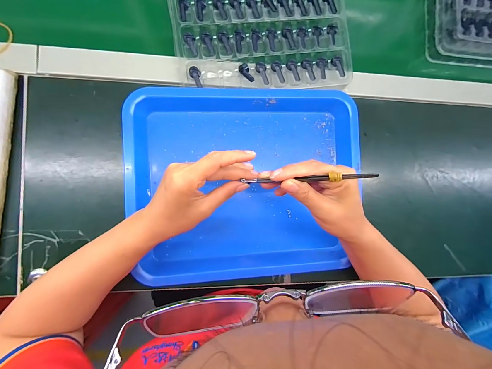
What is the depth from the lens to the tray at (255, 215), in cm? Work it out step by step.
Edges: (123, 167), (360, 167)
True size across the line of sight ≈ 34.4 cm
Size in pixels = 360 - 123 = 237 px
Focal length ≈ 230 px
Distance from the camera = focal length · true size / size in pixels = 230 · 34.4 / 237 = 33.4 cm
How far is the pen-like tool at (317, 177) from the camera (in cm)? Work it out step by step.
Edges: (242, 182), (379, 175)
True size across the line of sight ≈ 14.0 cm
Size in pixels = √((379 - 242)² + (182 - 175)²) = 137 px
Distance from the camera = focal length · true size / size in pixels = 230 · 14.0 / 137 = 23.5 cm
